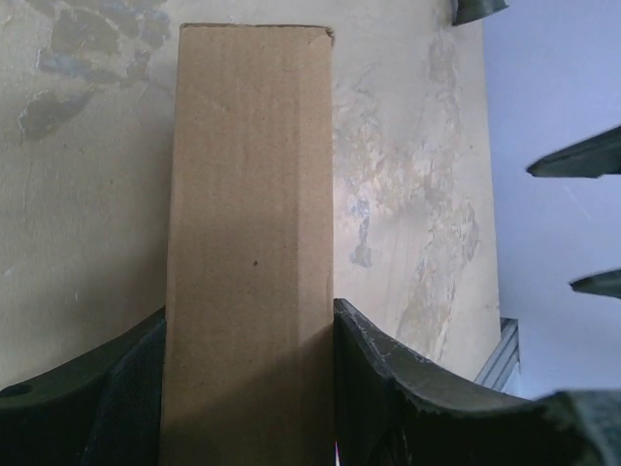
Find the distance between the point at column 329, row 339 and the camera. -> 12.1 cm
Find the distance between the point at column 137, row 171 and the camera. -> 19.1 cm
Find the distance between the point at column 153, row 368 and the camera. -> 10.7 cm
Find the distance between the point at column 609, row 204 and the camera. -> 58.0 cm
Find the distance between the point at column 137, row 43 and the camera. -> 19.0 cm
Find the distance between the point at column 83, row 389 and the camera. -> 7.0 cm
